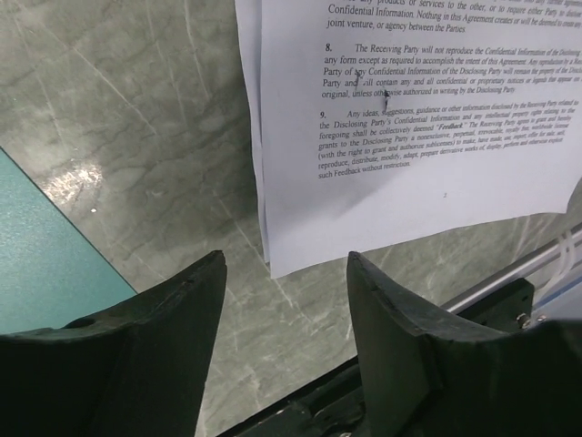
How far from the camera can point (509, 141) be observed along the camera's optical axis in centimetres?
19.7

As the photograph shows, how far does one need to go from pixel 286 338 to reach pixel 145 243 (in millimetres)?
107

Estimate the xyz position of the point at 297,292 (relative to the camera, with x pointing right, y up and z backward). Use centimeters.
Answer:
(0.0, -4.2, -20.0)

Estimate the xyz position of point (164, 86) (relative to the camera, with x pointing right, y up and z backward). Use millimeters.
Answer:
(-47, 45, -124)

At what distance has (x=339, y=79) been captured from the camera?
14.5 centimetres

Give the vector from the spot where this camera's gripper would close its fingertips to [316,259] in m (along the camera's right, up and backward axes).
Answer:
(0.015, -0.004, -0.038)

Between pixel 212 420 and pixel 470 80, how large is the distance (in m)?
0.248

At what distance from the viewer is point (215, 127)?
137 mm

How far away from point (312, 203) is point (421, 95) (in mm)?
70

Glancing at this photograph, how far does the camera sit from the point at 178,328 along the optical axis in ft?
0.303

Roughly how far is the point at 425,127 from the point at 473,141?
0.035m

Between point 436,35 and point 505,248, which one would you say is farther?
point 505,248

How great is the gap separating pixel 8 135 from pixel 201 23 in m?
0.072

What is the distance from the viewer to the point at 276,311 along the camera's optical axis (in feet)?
0.661

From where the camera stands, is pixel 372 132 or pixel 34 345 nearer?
pixel 34 345

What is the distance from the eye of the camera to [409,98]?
16.1 cm

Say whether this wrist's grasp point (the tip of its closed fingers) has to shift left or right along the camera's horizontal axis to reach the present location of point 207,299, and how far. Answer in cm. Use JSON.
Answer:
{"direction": "left", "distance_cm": 2.5}

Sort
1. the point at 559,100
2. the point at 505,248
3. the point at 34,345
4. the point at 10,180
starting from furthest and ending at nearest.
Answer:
1. the point at 505,248
2. the point at 559,100
3. the point at 10,180
4. the point at 34,345

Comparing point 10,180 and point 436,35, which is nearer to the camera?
point 10,180

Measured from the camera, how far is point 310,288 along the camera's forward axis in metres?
0.202

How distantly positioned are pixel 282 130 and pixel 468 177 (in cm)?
11.6

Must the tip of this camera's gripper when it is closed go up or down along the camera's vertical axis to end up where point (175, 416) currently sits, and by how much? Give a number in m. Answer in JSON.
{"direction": "down", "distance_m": 0.033}

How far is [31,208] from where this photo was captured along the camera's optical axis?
0.418ft

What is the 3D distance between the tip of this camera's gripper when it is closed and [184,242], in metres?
0.046

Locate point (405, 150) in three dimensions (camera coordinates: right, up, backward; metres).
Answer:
(0.052, 0.032, -0.174)

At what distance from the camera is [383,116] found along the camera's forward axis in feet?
0.525

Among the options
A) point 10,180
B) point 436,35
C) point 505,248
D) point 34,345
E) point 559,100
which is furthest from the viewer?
point 505,248
